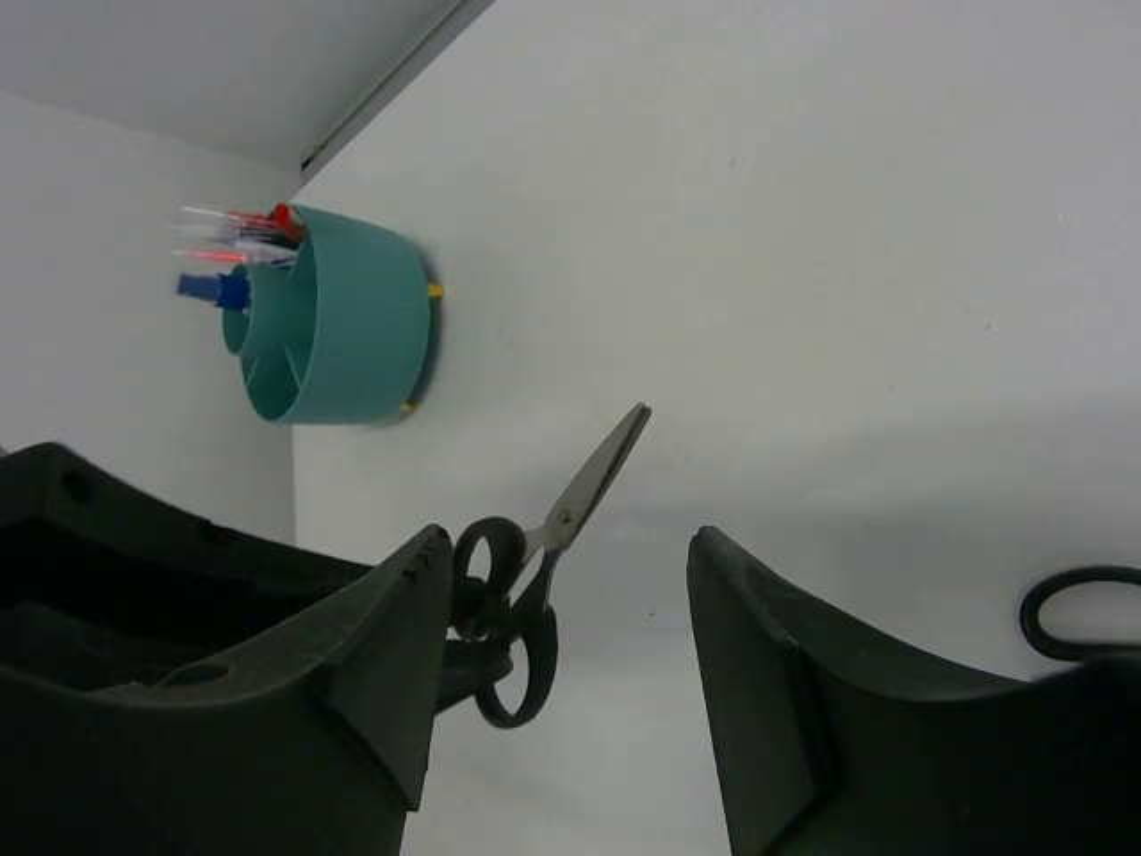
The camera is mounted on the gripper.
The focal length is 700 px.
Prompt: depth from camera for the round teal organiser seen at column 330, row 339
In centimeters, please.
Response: About 42.8 centimeters from the camera.

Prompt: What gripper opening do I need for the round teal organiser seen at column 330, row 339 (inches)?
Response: Around 4.5 inches across.

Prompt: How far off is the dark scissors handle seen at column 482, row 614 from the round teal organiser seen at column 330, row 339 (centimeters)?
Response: Around 28.1 centimeters.

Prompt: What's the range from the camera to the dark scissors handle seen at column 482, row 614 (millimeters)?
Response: About 201 millimeters from the camera.

